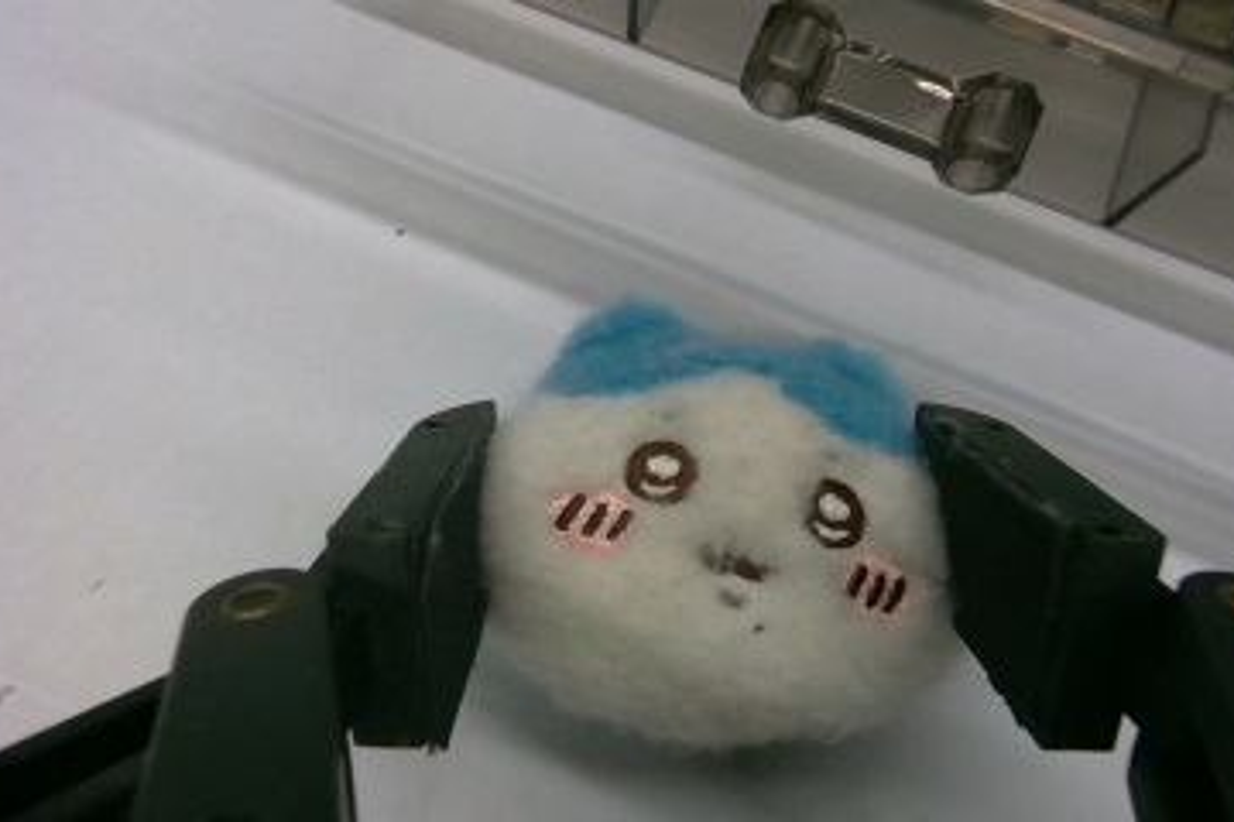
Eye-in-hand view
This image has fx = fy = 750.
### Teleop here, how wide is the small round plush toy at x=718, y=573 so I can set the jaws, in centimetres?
Approximately 5.2 centimetres

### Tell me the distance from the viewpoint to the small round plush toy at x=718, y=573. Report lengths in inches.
Approximately 3.1 inches

